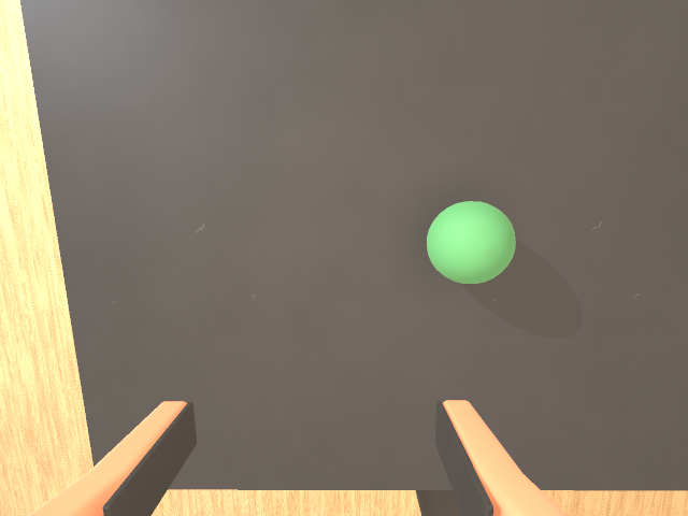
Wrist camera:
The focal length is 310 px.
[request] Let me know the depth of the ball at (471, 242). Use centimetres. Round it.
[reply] Roughly 19 centimetres from the viewpoint.
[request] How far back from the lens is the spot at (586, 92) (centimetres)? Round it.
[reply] The depth is 23 centimetres.
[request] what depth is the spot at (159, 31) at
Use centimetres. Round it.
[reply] 22 centimetres from the camera.
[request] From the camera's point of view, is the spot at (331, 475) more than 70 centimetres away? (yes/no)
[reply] No
